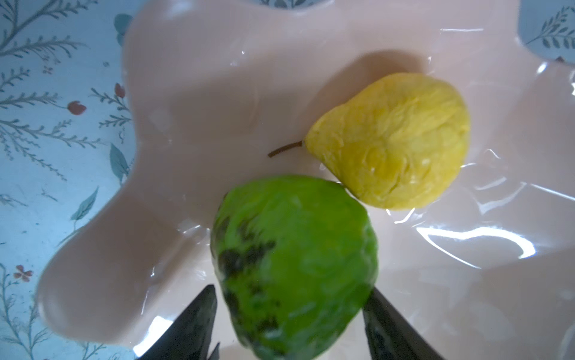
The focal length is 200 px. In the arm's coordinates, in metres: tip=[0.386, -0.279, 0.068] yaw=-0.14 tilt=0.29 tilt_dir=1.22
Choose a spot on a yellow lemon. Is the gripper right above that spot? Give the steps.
Yellow lemon: pixel (395, 140)
Where the gripper would land: (281, 246)
Gap right in the picture ≈ 0.044 m
Gap up in the picture ≈ 0.068 m
Picture right, in the arm's axes = (cos(yaw), sin(yaw)) = (cos(-0.14), sin(-0.14)) = (0.990, -0.140)
Picture up, in the arm's axes = (-sin(yaw), cos(yaw)) = (0.140, 0.990)
Move = gap right × picture right + gap up × picture up = 0.044 × (0.990, -0.140) + 0.068 × (0.140, 0.990) = (0.053, 0.061) m
Target = tip + move = (0.386, -0.279) + (0.053, 0.061) = (0.439, -0.218) m
Distance to move = √(0.053² + 0.061²) = 0.081 m
Lined up (within 0.02 m)? 0.081 ≥ 0.02, so no
